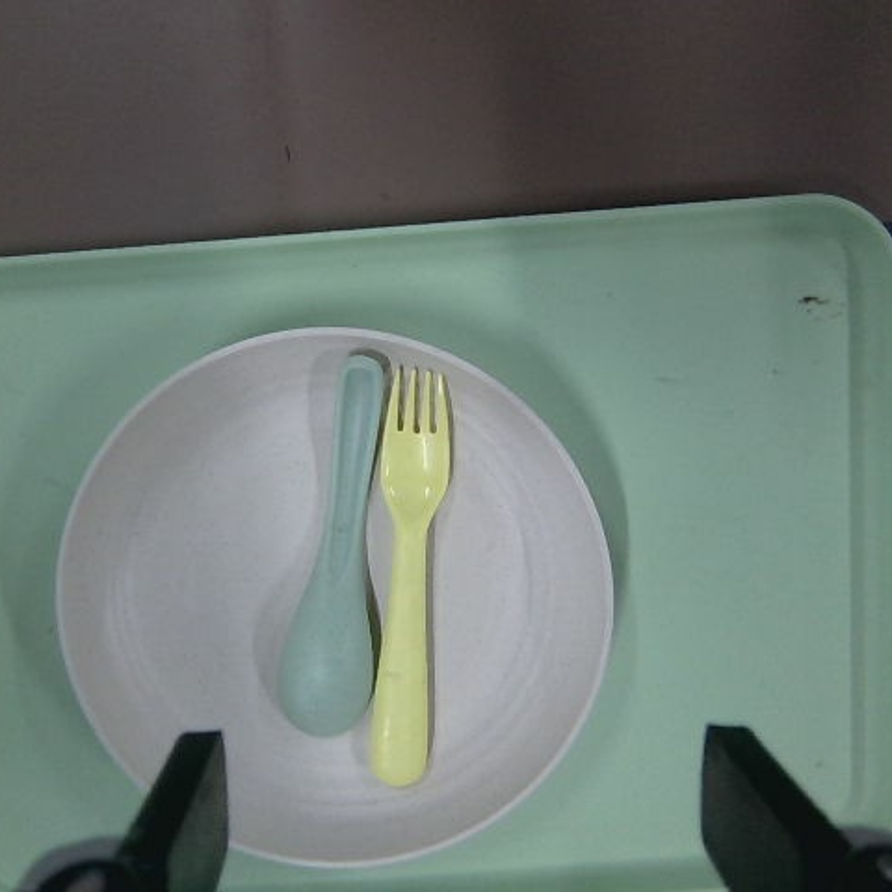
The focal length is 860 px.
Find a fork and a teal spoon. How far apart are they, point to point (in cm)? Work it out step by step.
Fork: pixel (415, 450), depth: about 31.2 cm
Teal spoon: pixel (327, 658), depth: about 32.5 cm
Gap across the image: about 8.5 cm
Depth gap = 32.5 - 31.2 = 1.3 cm
Distance = sqrt(gap across the image^2 + depth gap^2) = sqrt(8.5^2 + 1.3^2) = 8.6 cm
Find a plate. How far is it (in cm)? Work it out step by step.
Location: (199, 502)
Opposite edges: (106, 444), (568, 746)
Size in the image = sqrt((568 - 106)^2 + (746 - 444)^2) = 552 px
Real size: about 19.7 cm
Depth = focal length * real size / size in the image = 860 * 19.7 / 552 = 30.7 cm
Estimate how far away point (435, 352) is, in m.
0.297
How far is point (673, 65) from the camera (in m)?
0.307
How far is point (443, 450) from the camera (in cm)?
31.2
